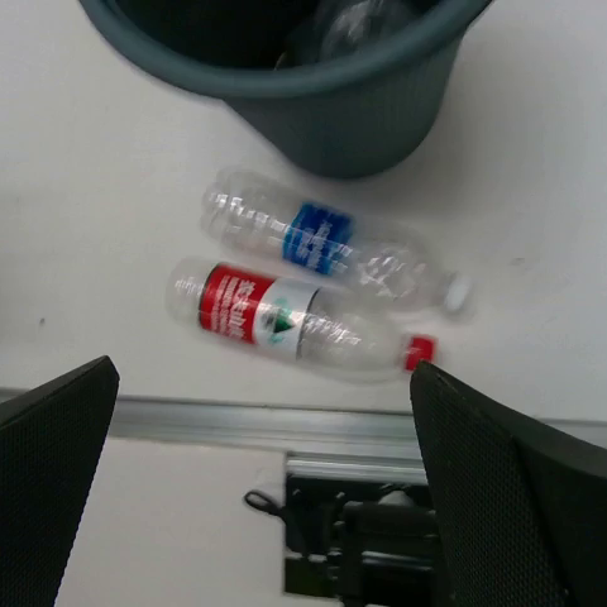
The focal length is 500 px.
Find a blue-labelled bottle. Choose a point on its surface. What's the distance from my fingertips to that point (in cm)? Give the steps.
Where the fingertips would meet: pixel (261, 366), depth ≈ 14.9 cm
Blue-labelled bottle: pixel (254, 215), depth ≈ 40.5 cm
Forward = object depth − fingertip depth = 40.5 − 14.9 = 25.6 cm
Right of the fingertips ≈ -1.6 cm
Down from the fingertips ≈ -9.4 cm
Distance = √(forward² + right² + down²) = √(25.6² + (-1.6)² + (-9.4)²) = 27.3 cm
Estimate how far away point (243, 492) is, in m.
0.458
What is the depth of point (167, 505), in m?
0.476
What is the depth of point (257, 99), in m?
0.205
